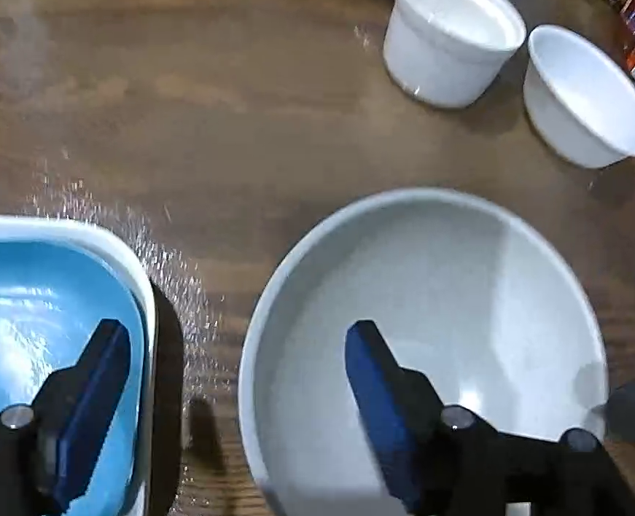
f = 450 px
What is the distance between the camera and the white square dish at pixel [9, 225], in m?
0.149 m.
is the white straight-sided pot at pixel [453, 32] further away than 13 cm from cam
Yes.
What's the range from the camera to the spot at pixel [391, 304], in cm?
17.8 cm.
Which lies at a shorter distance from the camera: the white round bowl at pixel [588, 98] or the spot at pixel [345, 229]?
The spot at pixel [345, 229].
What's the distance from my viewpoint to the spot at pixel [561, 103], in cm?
22.5 cm.
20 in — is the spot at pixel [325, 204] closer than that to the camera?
Yes.
